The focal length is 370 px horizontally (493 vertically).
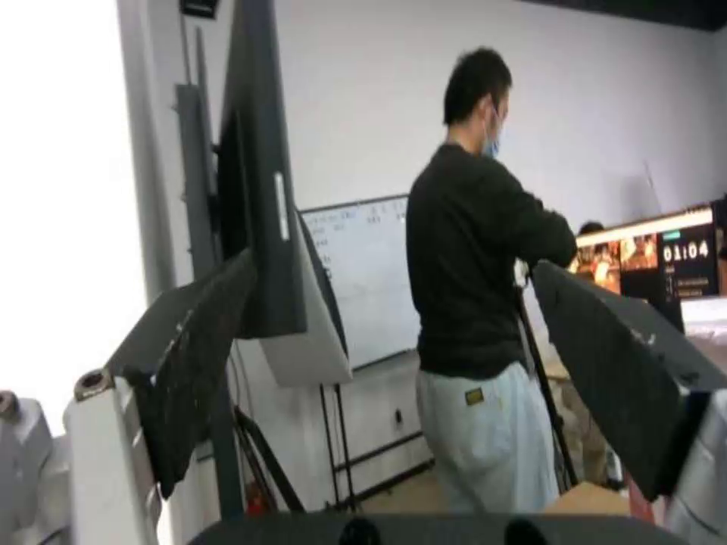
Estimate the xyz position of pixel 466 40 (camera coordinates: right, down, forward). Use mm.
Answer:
(951, -1620, 3371)

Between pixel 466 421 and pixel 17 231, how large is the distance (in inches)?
41.62

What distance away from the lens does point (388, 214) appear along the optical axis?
9.289 ft

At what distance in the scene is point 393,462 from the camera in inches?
115.52

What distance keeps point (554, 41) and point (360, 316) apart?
2.98m

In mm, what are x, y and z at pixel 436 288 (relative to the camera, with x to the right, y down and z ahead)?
(236, 33, 1182)

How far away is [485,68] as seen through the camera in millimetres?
1227

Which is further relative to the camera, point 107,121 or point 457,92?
point 457,92

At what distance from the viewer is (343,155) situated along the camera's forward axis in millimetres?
2906

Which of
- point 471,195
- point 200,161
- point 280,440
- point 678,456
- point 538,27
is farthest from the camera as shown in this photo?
point 538,27

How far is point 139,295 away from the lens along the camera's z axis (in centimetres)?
54.0

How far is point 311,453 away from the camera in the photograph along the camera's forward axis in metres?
2.79

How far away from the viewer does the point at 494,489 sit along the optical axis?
106.3cm

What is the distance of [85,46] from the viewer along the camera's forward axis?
1.801ft

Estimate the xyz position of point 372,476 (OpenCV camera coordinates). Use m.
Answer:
(0.080, 1.183, 2.873)

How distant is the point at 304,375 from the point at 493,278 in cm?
106.7

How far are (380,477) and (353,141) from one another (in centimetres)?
200.9

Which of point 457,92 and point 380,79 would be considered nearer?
point 457,92

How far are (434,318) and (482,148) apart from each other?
47.6 cm

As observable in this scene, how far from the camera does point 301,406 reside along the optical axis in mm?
2789

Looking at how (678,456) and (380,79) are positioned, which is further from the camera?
(380,79)

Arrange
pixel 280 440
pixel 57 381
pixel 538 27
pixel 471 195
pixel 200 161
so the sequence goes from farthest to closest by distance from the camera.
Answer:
pixel 538 27 → pixel 280 440 → pixel 471 195 → pixel 200 161 → pixel 57 381

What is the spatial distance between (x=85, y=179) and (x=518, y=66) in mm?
3831
